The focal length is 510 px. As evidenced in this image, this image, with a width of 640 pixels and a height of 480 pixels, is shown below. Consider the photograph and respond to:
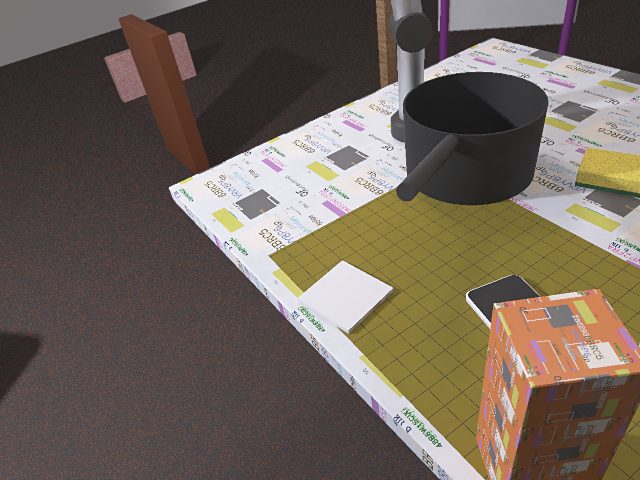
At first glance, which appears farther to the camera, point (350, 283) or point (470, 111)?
point (470, 111)

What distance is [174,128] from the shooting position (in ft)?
7.253

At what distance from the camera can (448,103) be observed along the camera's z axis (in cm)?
83.3

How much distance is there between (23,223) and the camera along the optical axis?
86.02 inches

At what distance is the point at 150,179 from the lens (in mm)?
2325

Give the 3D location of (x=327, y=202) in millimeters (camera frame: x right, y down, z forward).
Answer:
(12, -58, 785)

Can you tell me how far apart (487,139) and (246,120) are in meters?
2.140

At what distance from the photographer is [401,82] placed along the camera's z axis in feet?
2.737

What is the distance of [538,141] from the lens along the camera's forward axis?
0.703 m

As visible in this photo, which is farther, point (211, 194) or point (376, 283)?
point (211, 194)

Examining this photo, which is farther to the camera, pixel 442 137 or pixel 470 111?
pixel 470 111

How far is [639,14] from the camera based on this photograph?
303.4 centimetres

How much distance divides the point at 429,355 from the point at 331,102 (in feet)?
7.538

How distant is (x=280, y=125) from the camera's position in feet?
8.398

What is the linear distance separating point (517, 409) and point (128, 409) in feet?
4.275

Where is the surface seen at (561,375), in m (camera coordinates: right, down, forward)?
(0.144, 0.081, 0.303)

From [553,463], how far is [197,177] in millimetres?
705
